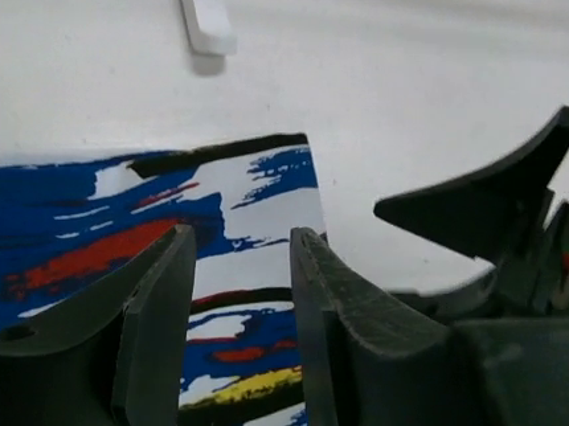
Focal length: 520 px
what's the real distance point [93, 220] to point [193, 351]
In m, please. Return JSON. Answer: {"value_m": 0.10}
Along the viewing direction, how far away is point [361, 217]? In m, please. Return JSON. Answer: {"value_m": 0.43}
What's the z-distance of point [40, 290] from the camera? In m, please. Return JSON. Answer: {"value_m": 0.30}
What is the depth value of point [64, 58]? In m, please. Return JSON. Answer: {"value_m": 0.36}
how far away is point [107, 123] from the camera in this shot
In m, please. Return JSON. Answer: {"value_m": 0.36}
